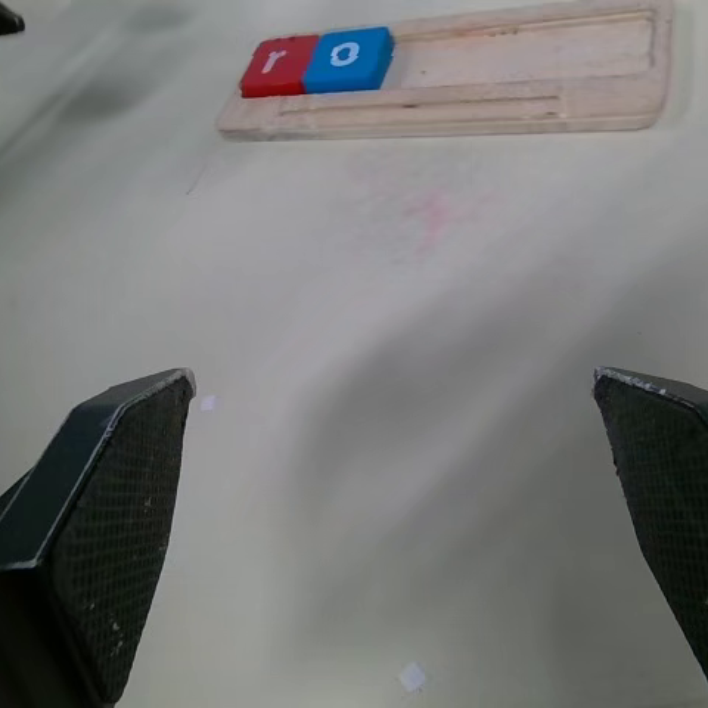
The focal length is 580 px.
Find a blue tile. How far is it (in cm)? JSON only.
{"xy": [348, 59], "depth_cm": 23.1}
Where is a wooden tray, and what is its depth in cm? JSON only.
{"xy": [562, 67], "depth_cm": 19.7}
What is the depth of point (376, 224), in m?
0.191
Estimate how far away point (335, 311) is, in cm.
17.9
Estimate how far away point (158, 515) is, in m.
0.083
